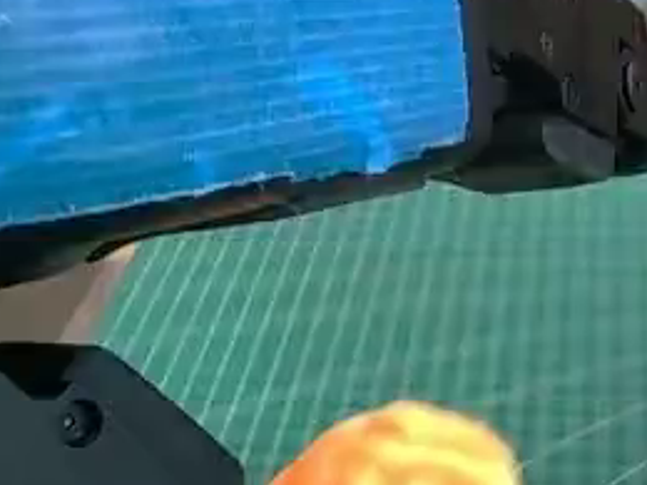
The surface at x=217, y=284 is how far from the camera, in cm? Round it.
39 cm
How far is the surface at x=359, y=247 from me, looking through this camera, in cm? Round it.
40 cm
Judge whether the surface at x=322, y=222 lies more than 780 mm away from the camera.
no
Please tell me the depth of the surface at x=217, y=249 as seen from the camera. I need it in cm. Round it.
41 cm
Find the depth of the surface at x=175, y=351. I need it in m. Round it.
0.37 m
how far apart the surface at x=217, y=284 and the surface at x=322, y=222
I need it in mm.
53 mm
